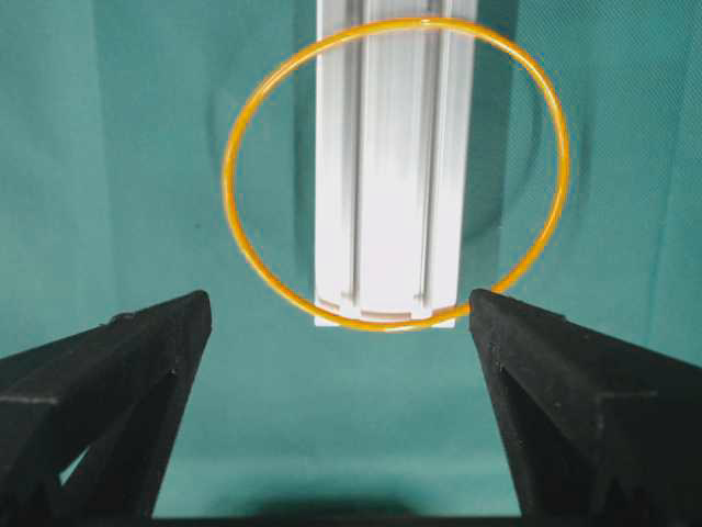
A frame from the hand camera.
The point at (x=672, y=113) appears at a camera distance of 30.7 centimeters.
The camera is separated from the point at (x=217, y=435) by 38.3 centimeters.
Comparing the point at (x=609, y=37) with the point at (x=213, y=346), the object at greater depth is the point at (x=213, y=346).
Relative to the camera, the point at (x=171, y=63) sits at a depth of 29.7 centimeters.
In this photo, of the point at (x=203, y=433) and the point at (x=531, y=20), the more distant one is the point at (x=203, y=433).
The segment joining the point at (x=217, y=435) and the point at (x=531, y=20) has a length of 25.6 centimeters.
